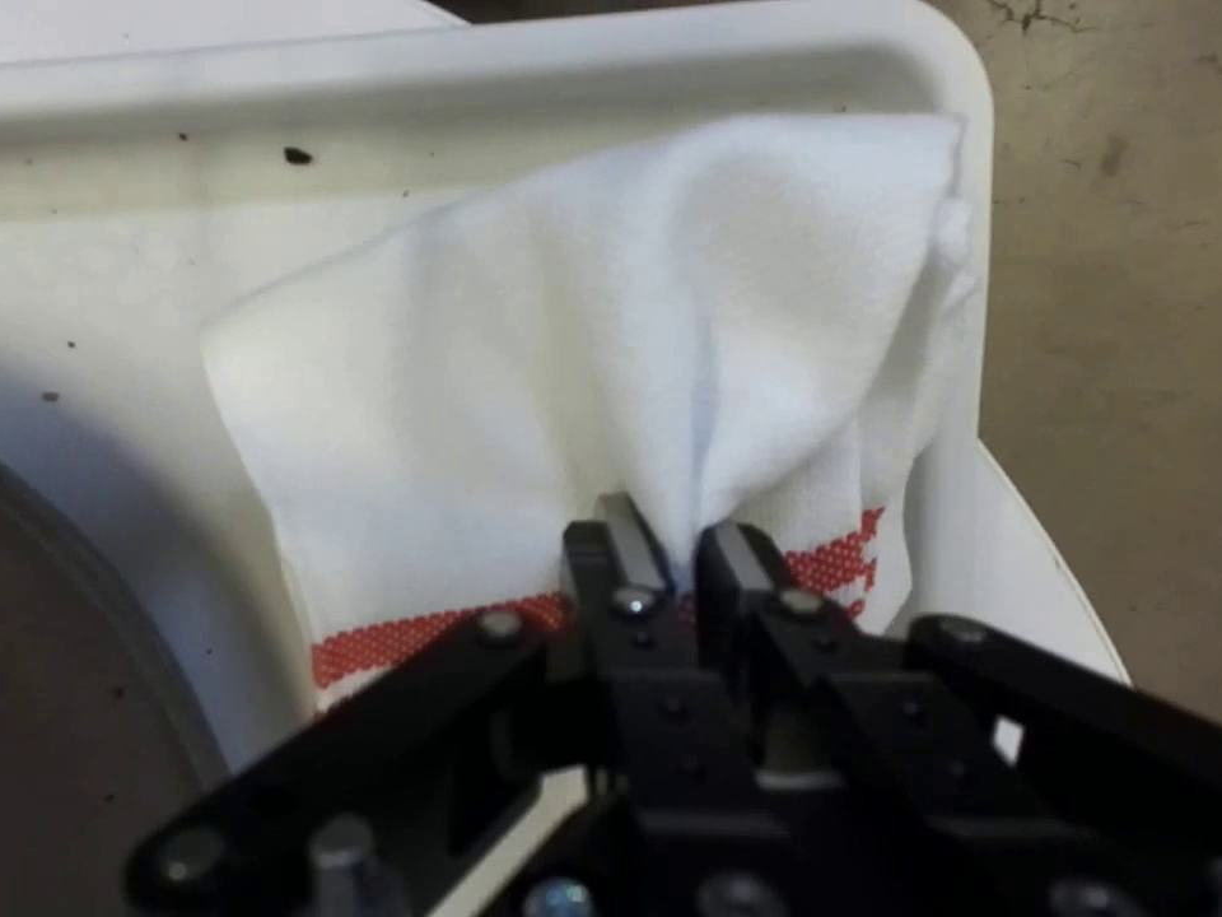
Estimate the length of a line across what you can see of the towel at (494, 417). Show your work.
Actual size ≈ 13.0 cm
Edge pixels: (240, 455), (950, 351)
Apparent size = √((950 − 240)² + (455 − 351)²) = 718 px
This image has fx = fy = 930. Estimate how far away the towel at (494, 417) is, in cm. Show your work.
Depth = focal length × actual size ÷ apparent size = 930 × 13.0 ÷ 718 = 16.8 cm
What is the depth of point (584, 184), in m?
0.16
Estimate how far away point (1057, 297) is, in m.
0.92
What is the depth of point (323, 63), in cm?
21.1
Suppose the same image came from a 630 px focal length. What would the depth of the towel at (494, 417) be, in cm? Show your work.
Depth = focal length × actual size ÷ apparent size = 630 × 13.0 ÷ 718 = 11.4 cm
